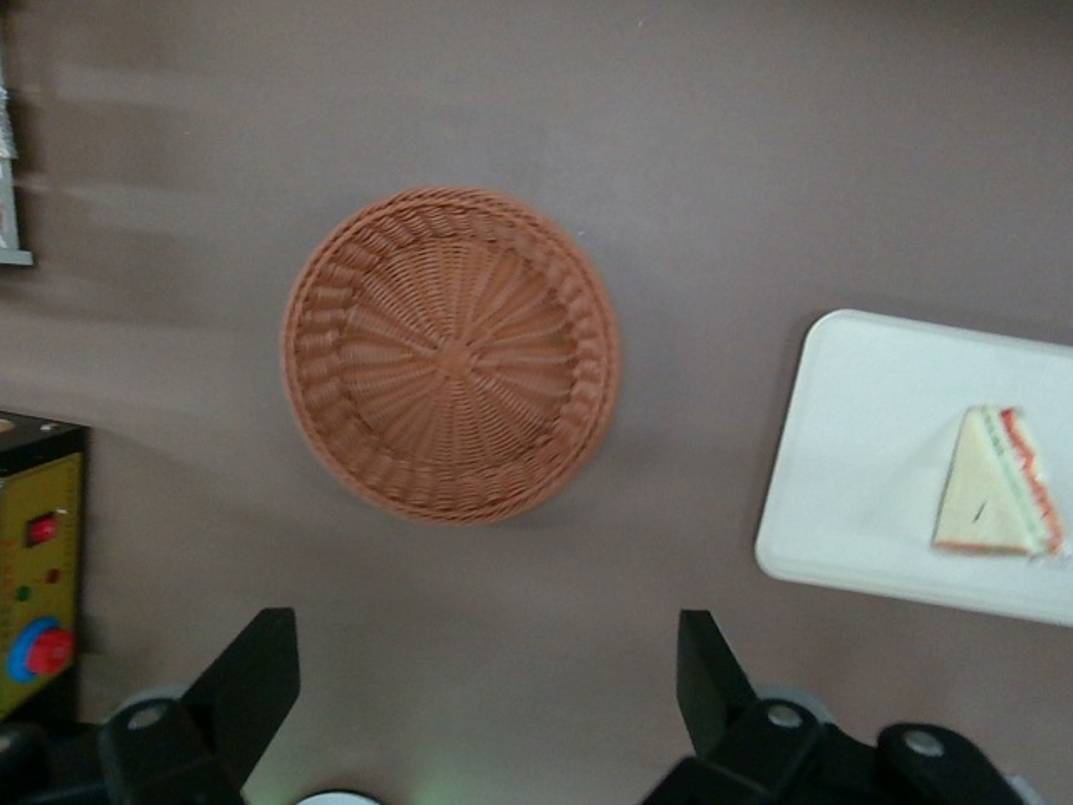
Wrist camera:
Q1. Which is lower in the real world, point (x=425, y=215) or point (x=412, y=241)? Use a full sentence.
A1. The one that's lower is point (x=412, y=241).

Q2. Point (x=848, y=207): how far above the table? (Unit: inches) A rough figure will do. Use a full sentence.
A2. Relative to the table, the height of point (x=848, y=207) is 0 inches.

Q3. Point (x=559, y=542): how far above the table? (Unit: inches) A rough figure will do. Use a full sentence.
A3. Point (x=559, y=542) is 0 inches above the table.

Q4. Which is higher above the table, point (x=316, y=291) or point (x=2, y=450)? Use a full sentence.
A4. Of point (x=316, y=291) and point (x=2, y=450), point (x=2, y=450) is higher.

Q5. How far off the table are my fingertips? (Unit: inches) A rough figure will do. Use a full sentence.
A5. The fingertips are 18 inches off the table.

